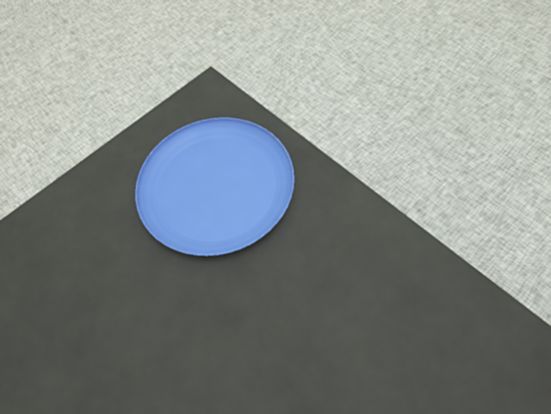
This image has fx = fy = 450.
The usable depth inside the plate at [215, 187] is 16 millimetres.
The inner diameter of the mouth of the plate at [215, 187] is 224 millimetres.
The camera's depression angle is 61 degrees.
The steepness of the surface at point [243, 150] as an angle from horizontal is 0 degrees.
